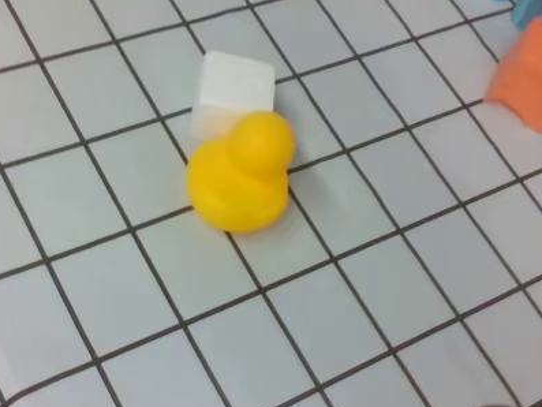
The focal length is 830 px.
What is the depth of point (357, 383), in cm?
34.3
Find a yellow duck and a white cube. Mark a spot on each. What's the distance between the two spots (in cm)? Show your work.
Yellow duck: pixel (240, 178), depth ≈ 34.7 cm
White cube: pixel (231, 92), depth ≈ 36.3 cm
Offset across the image ≈ 3.9 cm
Depth offset = 36.3 - 34.7 = 1.6 cm
Distance = √(offset across the image² + depth offset²) = √(3.9² + 1.6²) = 4.2 cm
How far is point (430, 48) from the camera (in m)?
0.446
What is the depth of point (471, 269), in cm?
38.3
